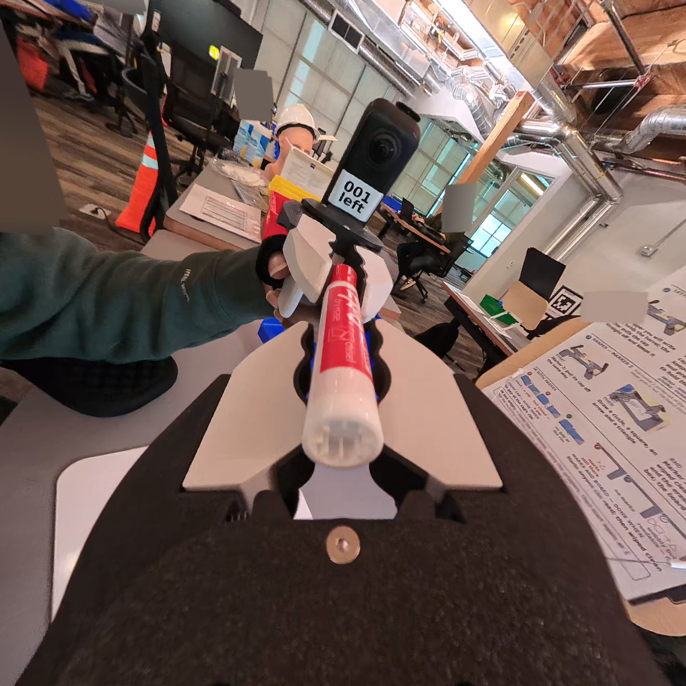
### Hey, which is nearer the camera, the spot at pixel x=244, y=322 or the spot at pixel x=508, y=379?
Closer: the spot at pixel x=244, y=322

### Roughly how far is the spot at pixel x=643, y=223 from the spot at pixel x=244, y=322 in the actual scene?
approx 5.67 metres

### Determine whether the spot at pixel x=643, y=223 is positioned at a distance of less than 7 metres from the camera. Return a boolean.
True

### depth check: the spot at pixel x=256, y=412 vs the spot at pixel x=89, y=172, which is farther
It would be the spot at pixel x=89, y=172.

### Estimate depth: the spot at pixel x=672, y=3.
Roughly 2.53 metres.

### Camera-to-spot at pixel x=556, y=240 range?
It's roughly 4.55 metres from the lens.

